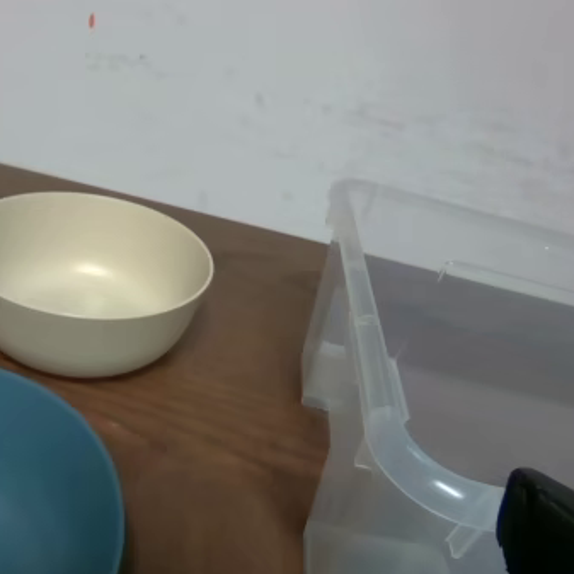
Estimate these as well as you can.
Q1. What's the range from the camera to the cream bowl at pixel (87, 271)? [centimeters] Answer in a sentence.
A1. The distance between the lens and the cream bowl at pixel (87, 271) is 43.9 centimeters.

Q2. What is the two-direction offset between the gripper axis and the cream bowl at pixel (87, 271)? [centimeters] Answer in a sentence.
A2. To line the gripper up with the cream bowl at pixel (87, 271) in its own frame, it should move 10.9 centimeters left and 9.6 centimeters down.

